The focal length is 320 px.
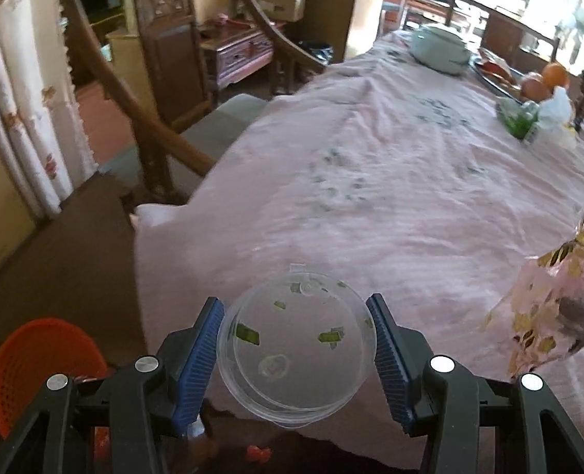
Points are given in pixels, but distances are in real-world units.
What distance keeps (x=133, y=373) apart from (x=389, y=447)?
163 millimetres

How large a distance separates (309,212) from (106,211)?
1351mm

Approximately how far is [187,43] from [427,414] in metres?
0.854

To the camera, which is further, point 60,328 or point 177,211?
point 60,328

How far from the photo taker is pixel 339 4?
1891 millimetres

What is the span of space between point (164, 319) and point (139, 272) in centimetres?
4.0

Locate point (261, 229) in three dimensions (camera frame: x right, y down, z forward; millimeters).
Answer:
(-20, -5, 208)

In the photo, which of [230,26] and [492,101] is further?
[230,26]

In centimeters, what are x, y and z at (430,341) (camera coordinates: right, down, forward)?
(8.3, 6.4, 17.3)

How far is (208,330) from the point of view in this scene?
0.321 ft

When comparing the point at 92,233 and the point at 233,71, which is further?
the point at 233,71

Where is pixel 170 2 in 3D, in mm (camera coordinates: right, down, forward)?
(-287, -542, 551)

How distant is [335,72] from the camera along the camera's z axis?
414 mm

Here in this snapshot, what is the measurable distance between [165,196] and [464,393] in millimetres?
603

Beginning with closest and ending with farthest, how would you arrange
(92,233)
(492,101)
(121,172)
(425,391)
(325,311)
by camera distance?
(425,391), (325,311), (492,101), (92,233), (121,172)

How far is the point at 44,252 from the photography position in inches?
42.49

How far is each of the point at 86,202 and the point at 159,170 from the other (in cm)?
106.9

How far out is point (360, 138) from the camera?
295 millimetres

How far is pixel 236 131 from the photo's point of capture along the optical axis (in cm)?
74.6

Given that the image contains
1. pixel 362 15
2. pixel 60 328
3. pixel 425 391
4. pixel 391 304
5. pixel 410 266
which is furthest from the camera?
pixel 362 15

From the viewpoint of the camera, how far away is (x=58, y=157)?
1237 mm

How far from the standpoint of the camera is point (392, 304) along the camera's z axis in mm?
184

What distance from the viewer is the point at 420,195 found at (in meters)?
0.265
